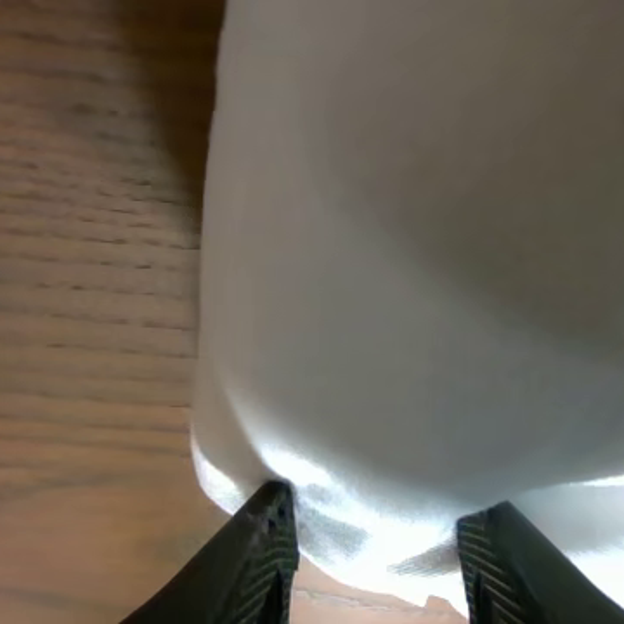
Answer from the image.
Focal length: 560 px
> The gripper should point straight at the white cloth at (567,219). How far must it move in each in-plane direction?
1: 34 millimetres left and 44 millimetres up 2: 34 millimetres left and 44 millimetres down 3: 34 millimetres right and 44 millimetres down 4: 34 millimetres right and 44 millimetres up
4
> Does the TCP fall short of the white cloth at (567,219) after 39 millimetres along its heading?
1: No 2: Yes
1
